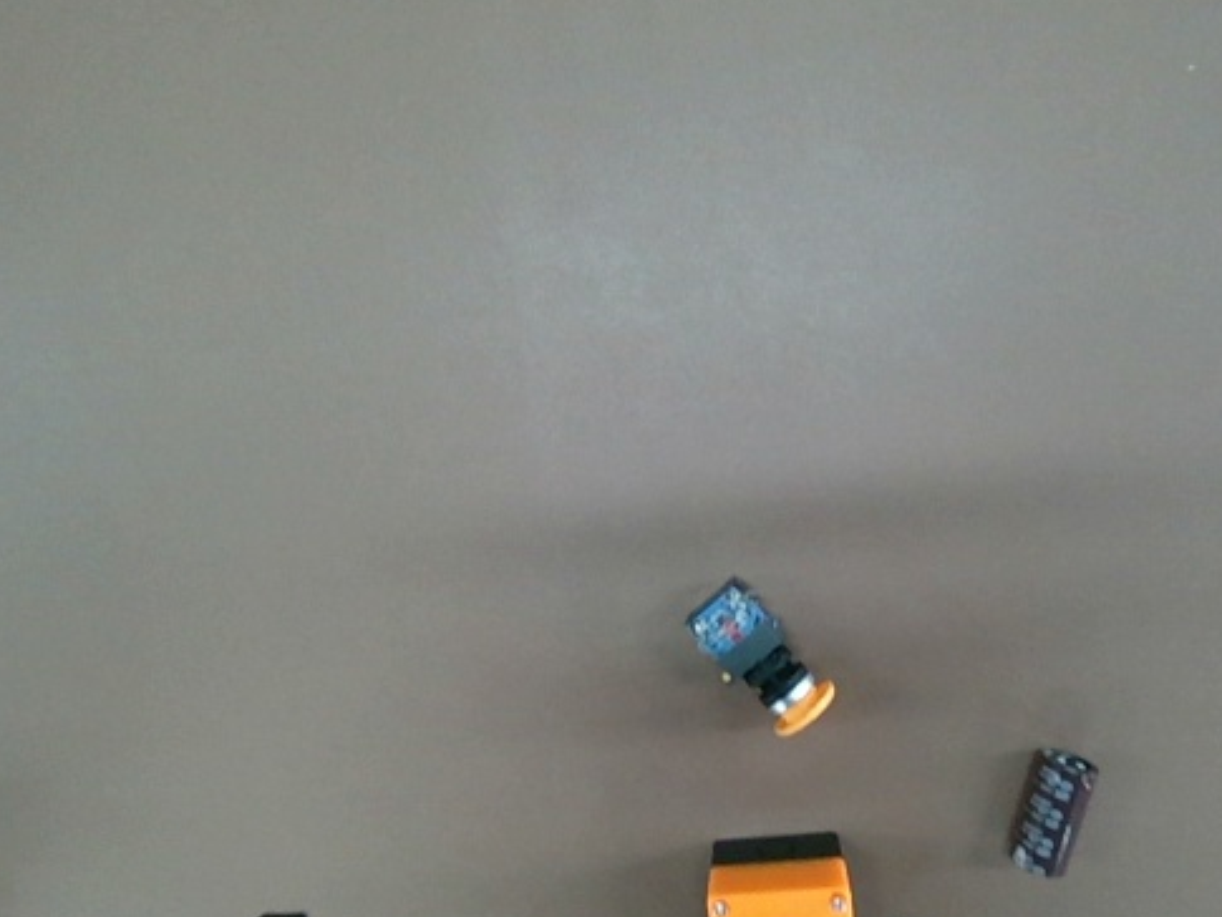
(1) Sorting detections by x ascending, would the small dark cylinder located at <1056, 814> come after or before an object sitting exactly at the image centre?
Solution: after
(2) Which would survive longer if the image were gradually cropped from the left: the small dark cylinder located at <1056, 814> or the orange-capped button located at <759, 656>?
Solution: the small dark cylinder
